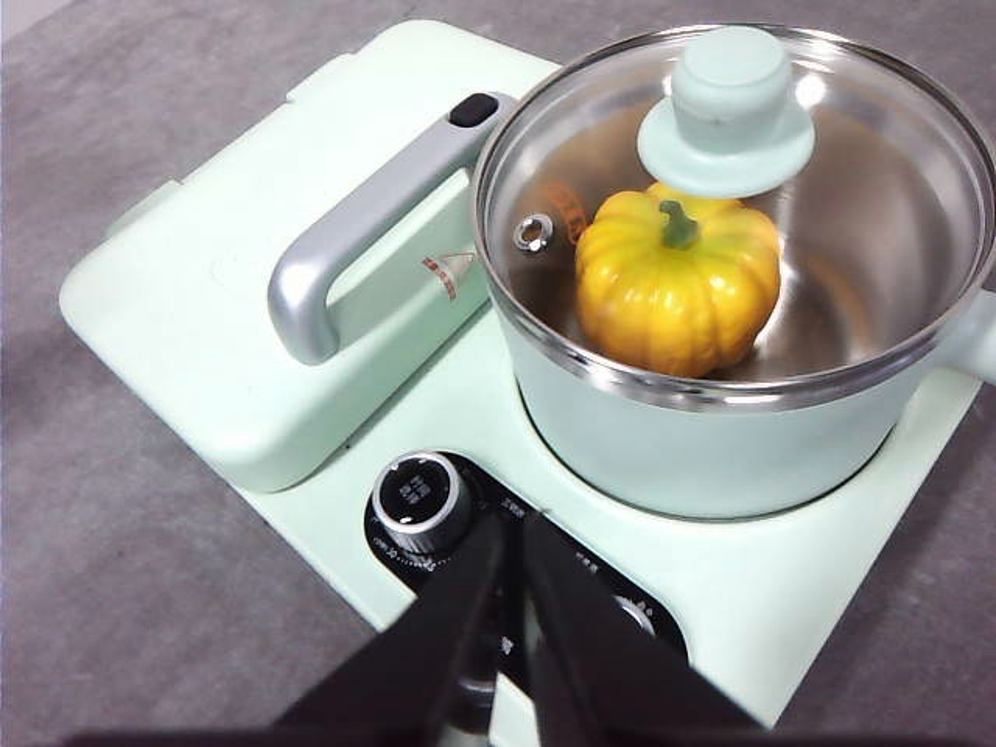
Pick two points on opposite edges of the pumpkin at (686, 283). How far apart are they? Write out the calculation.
Physical size ~ 7.5 cm
Edges: (577, 259), (774, 303)
Size in the image = sqrt((774 - 577)**2 + (303 - 259)**2) = 202 px
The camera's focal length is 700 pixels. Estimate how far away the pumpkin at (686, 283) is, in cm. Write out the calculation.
Distance = focal length * physical size / size in the image = 700 * 7.5 / 202 = 26.0 cm
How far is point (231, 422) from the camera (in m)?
0.27
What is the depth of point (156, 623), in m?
0.33
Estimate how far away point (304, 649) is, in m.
0.31
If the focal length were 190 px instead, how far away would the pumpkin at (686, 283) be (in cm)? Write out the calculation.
Distance = focal length * physical size / size in the image = 190 * 7.5 / 202 = 7.1 cm
